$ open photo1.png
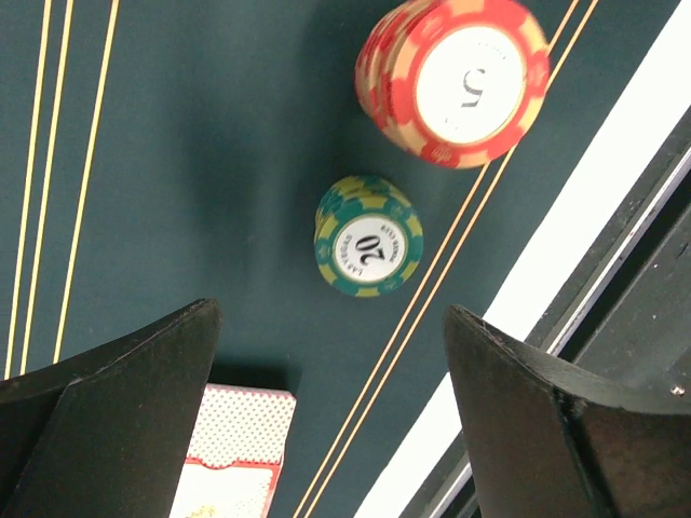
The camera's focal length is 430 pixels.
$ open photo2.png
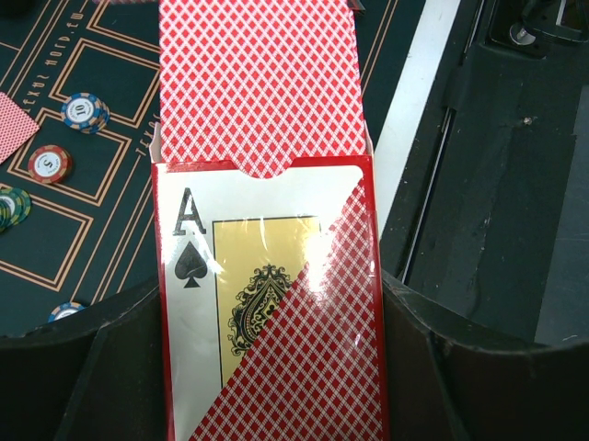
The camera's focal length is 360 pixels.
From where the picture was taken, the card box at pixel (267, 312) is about 10.0 centimeters away.
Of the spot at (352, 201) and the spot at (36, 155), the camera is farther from the spot at (36, 155).
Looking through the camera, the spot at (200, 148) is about 10.4 centimeters away.
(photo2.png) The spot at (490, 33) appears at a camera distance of 40.8 centimeters.
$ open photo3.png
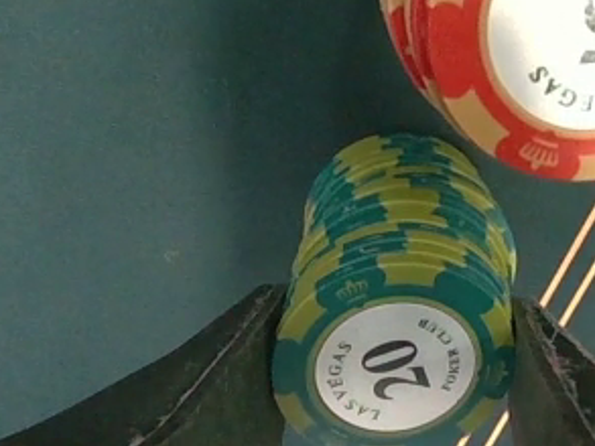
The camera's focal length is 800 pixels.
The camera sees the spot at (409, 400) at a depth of 12.6 centimeters.
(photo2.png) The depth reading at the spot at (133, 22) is 40.9 centimeters.
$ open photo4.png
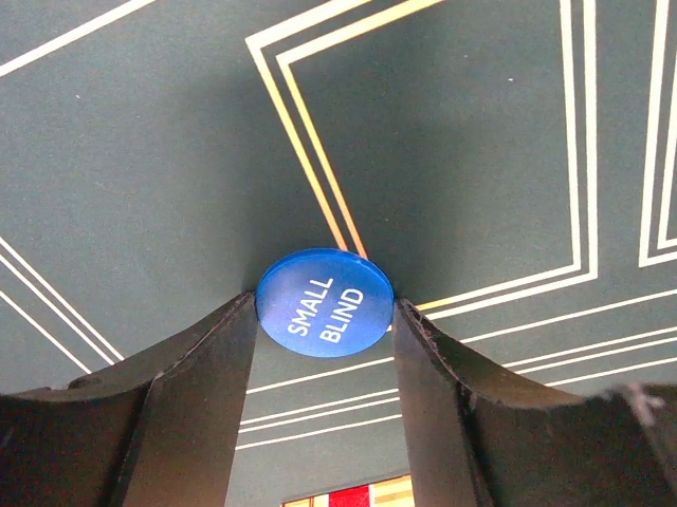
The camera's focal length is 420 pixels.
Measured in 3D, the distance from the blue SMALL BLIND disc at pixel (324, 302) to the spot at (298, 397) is 6.3 centimeters.
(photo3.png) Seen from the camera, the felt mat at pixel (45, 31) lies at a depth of 15.3 centimeters.
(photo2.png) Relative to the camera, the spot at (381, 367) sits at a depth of 10.3 centimeters.
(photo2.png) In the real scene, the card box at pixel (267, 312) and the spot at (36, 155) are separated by 37.8 centimeters, point to point.
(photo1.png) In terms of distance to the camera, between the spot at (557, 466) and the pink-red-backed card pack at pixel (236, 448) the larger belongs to the pink-red-backed card pack at pixel (236, 448).
